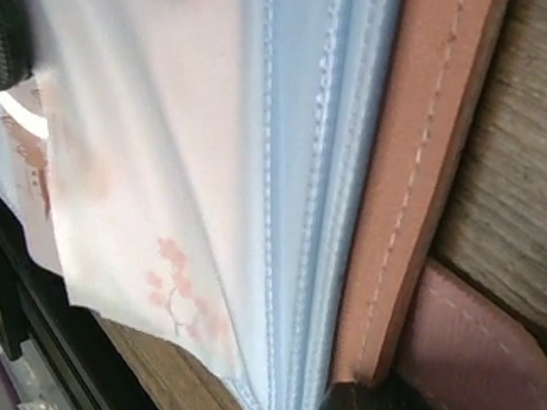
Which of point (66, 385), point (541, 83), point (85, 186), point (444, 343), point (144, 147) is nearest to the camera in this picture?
point (541, 83)

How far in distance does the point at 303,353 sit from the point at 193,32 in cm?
4.9

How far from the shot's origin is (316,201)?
0.271ft

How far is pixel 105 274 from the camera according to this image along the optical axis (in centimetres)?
14.2

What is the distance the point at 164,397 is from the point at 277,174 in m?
0.126

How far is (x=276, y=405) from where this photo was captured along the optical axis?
0.360 feet

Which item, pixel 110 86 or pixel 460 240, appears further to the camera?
pixel 110 86

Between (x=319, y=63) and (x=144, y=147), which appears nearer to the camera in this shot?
(x=319, y=63)

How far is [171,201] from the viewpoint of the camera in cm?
11.4

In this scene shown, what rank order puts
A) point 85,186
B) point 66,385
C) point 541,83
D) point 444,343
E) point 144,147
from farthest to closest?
point 66,385
point 85,186
point 144,147
point 444,343
point 541,83

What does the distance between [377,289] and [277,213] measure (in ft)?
0.059

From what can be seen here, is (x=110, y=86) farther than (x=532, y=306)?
Yes

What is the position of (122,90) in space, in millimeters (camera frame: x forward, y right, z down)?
(113, -25, -19)

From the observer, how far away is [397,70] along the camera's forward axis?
0.227 feet

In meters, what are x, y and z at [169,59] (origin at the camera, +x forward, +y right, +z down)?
(0.099, -0.015, -0.021)

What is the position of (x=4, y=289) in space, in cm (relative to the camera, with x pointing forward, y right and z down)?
(32.3, -12.3, 3.9)

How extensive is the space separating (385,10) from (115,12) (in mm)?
55

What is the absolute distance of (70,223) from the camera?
0.473ft

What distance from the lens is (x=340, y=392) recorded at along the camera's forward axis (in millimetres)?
85

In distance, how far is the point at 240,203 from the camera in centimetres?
9.7

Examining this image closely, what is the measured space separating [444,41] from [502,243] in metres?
0.023

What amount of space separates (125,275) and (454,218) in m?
0.082

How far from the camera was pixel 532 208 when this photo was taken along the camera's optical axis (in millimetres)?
64
